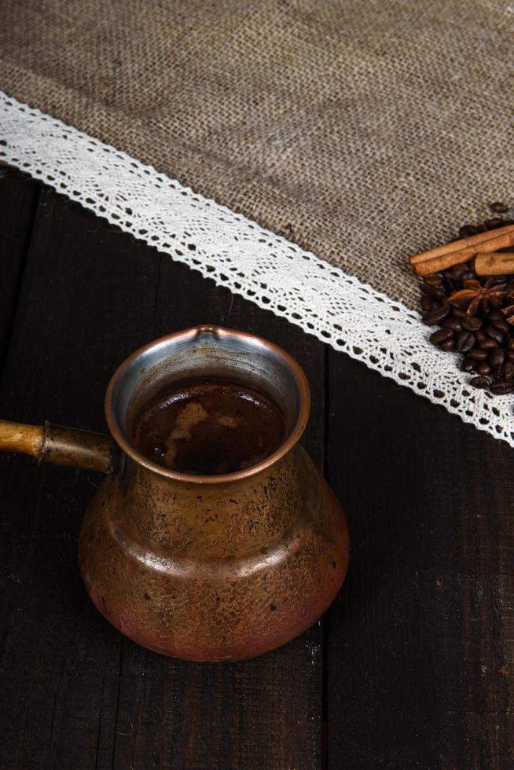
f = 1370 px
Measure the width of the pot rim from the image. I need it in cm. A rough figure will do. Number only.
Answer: 7
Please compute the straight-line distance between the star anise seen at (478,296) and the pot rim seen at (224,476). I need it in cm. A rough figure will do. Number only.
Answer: 22
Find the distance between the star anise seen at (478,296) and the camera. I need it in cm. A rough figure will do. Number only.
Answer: 61
